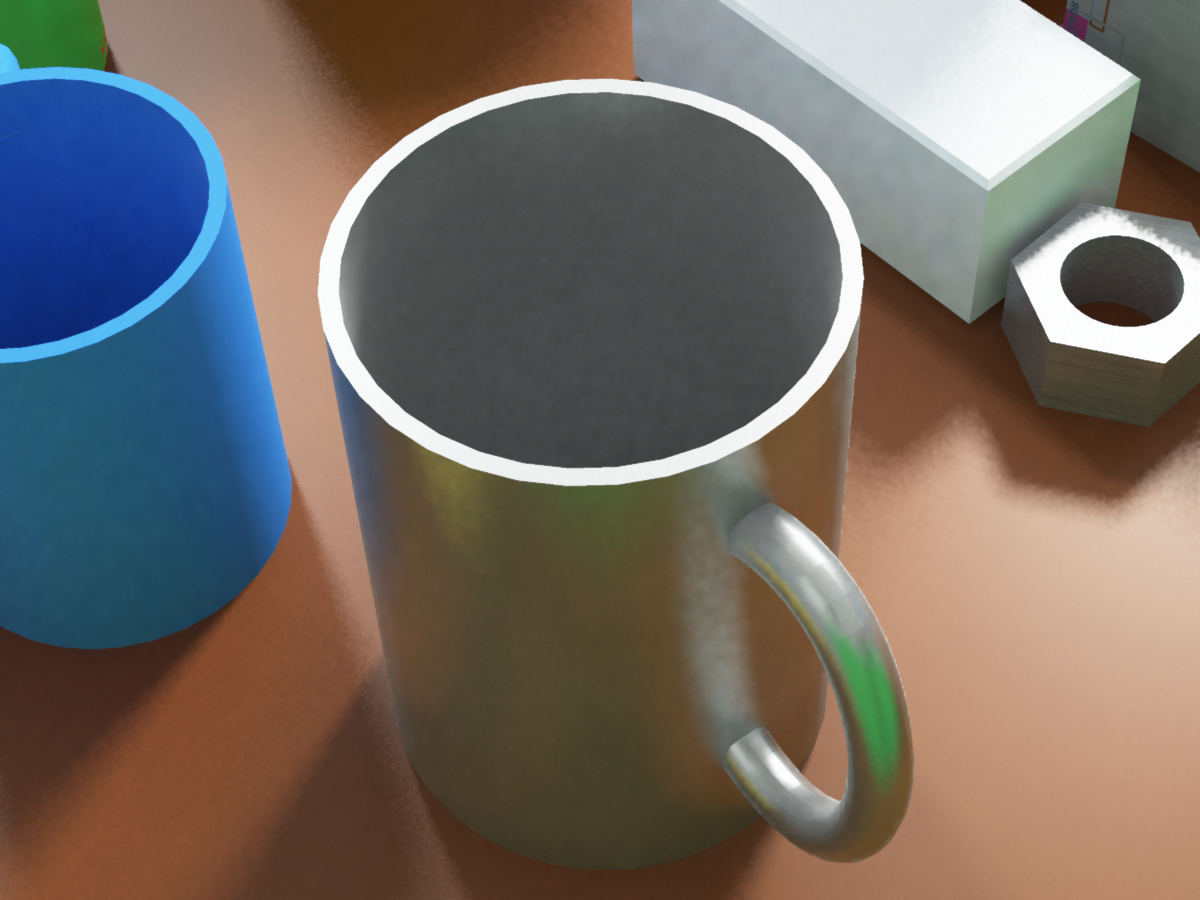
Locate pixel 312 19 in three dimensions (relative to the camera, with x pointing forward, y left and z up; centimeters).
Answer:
(56.1, 6.7, 10.1)

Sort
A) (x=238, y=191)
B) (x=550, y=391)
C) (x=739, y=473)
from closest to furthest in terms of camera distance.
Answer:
(x=739, y=473)
(x=550, y=391)
(x=238, y=191)

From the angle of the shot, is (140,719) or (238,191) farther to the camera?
(238,191)

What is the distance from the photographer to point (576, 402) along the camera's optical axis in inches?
17.43

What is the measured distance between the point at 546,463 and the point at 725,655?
0.089m

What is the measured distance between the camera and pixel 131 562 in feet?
1.427

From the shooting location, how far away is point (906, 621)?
1.485 feet

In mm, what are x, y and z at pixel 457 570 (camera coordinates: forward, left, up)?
(359, 21, -18)

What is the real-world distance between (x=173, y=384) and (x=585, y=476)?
0.104 m

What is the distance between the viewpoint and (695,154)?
387mm

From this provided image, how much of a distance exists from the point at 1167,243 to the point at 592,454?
12.6 cm

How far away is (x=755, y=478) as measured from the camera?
0.344m

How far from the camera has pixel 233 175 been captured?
0.530 metres

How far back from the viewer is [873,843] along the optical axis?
1.211 feet

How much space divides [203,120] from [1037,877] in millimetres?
255

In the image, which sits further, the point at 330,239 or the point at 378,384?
the point at 378,384

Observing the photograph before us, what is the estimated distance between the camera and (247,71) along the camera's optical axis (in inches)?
21.67
